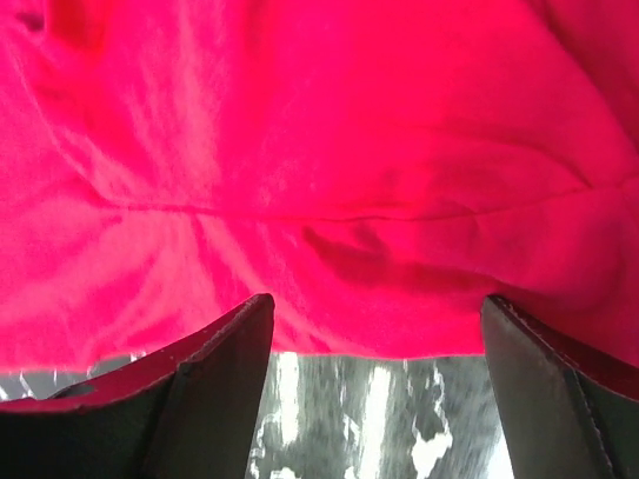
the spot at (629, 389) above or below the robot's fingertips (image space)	below
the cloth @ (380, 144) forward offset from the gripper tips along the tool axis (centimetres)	3.3
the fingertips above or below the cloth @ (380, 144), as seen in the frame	below
